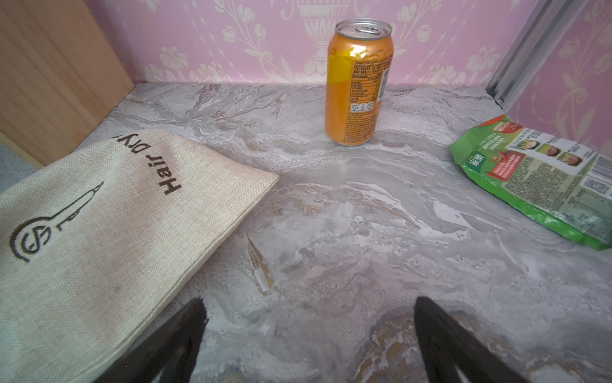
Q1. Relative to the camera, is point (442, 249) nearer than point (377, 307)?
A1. no

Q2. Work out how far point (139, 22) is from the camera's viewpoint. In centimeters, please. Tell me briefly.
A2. 36.0 centimeters.

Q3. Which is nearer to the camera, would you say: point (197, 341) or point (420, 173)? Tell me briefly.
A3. I'd say point (197, 341).

